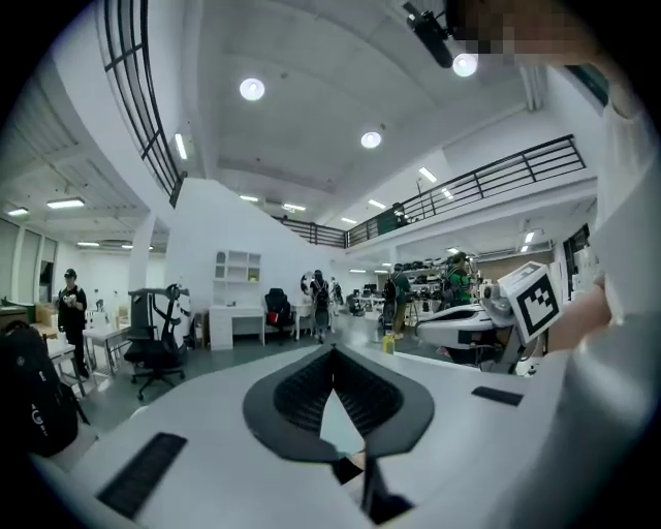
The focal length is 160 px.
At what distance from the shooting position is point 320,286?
11.094ft

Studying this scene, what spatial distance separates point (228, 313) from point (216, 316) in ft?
0.75

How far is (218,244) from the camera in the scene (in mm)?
2876

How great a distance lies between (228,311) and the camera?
2.48 metres

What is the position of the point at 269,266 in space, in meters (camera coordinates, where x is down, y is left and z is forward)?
(0.015, 1.371, 3.451)

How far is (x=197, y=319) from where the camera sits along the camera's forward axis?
2186mm

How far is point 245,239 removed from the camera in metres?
3.22

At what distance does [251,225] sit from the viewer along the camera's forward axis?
10.982 ft

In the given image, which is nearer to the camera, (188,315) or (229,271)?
(188,315)

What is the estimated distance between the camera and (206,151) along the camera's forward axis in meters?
3.40

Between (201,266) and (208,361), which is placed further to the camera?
(201,266)

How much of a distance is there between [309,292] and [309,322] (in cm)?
76.6

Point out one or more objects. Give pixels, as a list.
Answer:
- wheeled office chair [155,351]
- white desk [232,322]
- railed mezzanine [516,170]

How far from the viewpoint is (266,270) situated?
341.3 cm

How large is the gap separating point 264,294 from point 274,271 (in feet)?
1.93

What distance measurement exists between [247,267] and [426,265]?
4154mm

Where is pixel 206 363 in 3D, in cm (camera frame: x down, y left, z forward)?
(145.0, 181.2, 172.0)

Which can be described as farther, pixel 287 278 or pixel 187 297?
pixel 287 278
